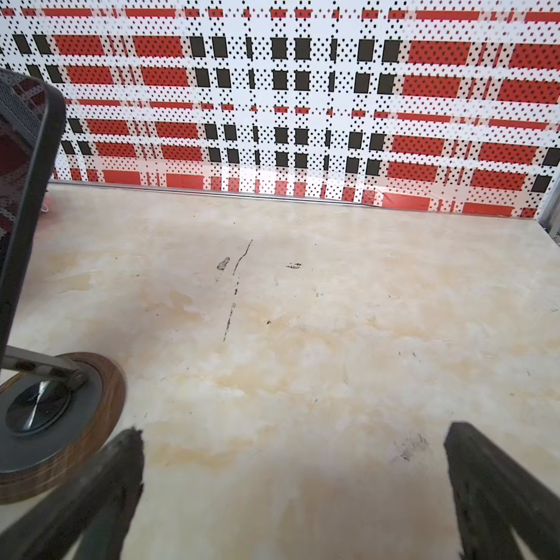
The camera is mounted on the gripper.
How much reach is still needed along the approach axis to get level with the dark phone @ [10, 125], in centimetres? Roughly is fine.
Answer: That'd be 9cm.
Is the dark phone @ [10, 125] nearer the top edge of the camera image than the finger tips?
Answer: Yes.
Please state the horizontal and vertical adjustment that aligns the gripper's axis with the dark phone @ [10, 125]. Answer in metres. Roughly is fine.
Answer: Shift 0.12m to the left and 0.08m up.
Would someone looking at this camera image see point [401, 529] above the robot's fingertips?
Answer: No.
